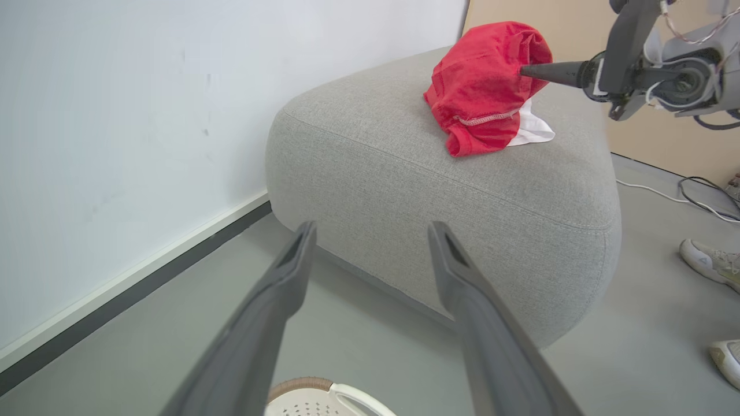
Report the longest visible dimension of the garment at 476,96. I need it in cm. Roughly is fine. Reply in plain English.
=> Somewhere around 18 centimeters.
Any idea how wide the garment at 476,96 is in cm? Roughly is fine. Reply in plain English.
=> Just about 12 centimeters.
